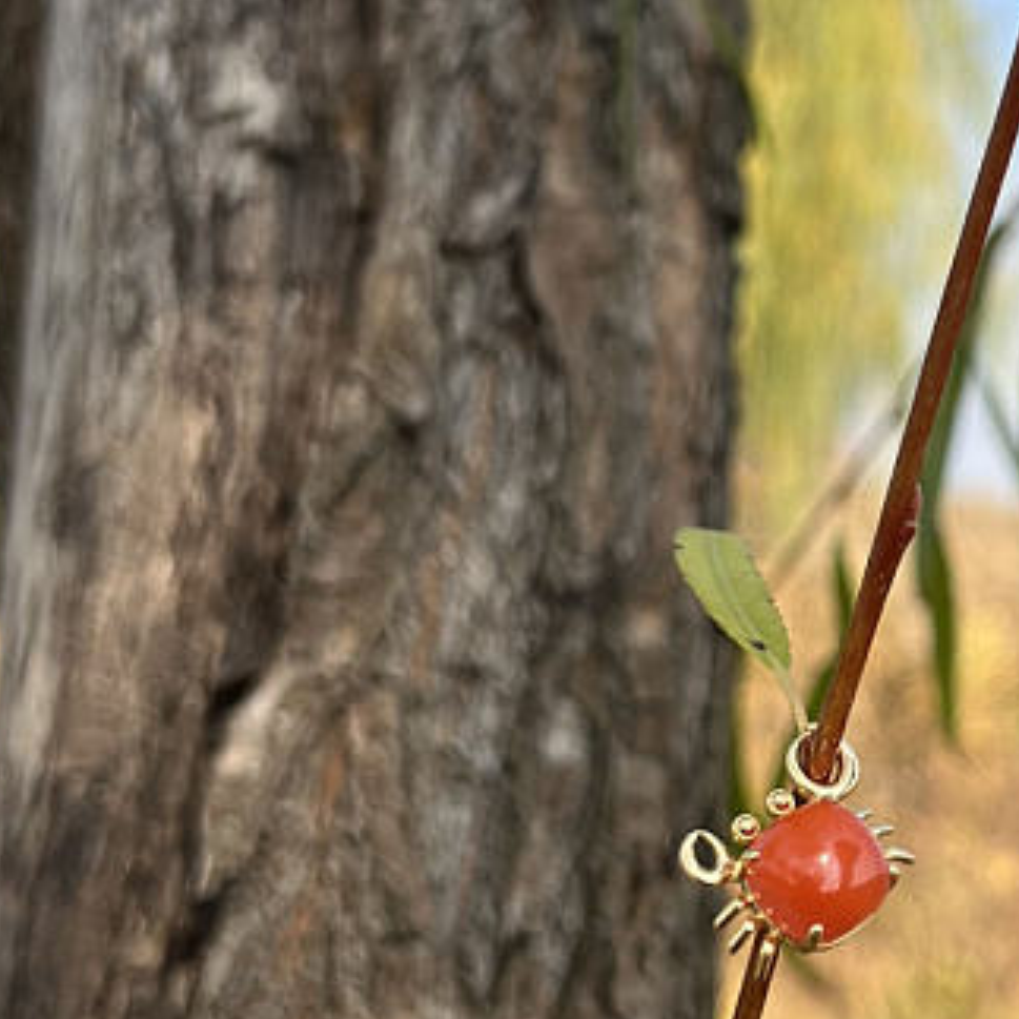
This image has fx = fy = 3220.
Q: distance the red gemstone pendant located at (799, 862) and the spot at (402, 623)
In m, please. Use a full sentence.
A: The distance from the red gemstone pendant located at (799, 862) to the spot at (402, 623) is 0.283 m.
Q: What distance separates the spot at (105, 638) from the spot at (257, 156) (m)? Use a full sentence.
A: The Euclidean distance from the spot at (105, 638) to the spot at (257, 156) measures 0.089 m.
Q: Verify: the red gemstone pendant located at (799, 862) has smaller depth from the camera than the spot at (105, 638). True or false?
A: true
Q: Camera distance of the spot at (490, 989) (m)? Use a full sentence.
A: The spot at (490, 989) is at a depth of 0.562 m.
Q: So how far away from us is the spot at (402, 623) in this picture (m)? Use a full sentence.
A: The spot at (402, 623) has a depth from the camera of 0.562 m.
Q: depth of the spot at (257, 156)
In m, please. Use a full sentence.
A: The z-distance from the camera to the spot at (257, 156) is 0.566 m.
